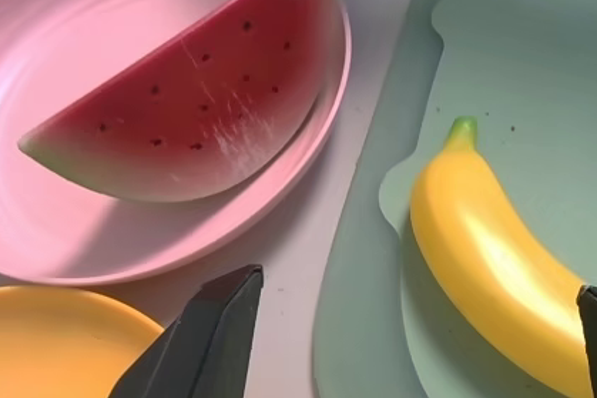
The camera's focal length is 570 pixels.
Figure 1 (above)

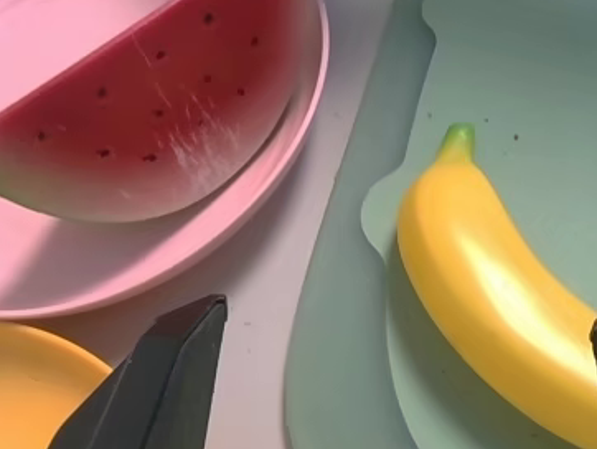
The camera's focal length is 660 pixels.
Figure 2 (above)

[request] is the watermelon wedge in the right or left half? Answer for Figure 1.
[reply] Left
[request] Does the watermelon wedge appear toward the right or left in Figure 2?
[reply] Left
